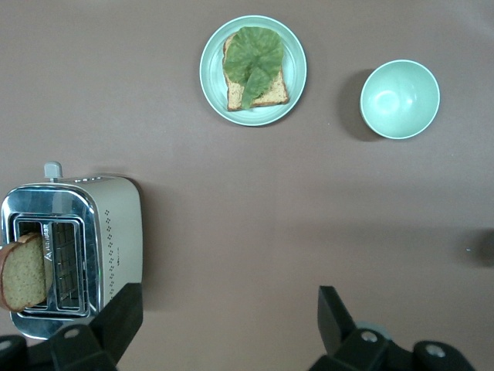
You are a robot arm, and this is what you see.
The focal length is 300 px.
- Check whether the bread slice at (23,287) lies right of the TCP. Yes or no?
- No
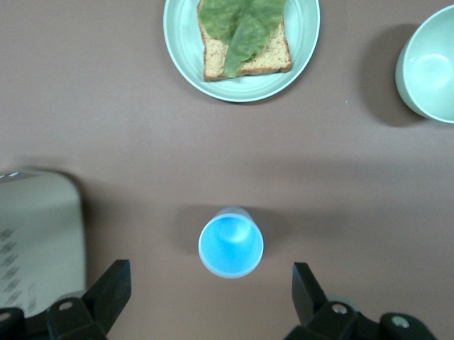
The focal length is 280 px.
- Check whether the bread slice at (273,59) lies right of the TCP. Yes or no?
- Yes
